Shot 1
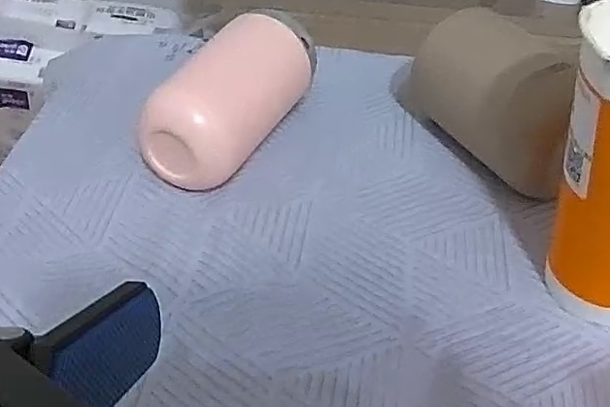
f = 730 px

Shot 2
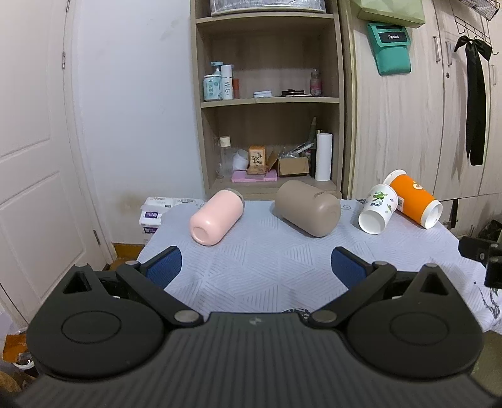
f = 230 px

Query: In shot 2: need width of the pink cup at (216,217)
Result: Edge to edge, the pink cup at (216,217) spans 0.062 metres.
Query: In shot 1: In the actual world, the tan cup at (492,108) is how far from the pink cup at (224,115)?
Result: Measured point to point, the tan cup at (492,108) and the pink cup at (224,115) are 0.139 metres apart.
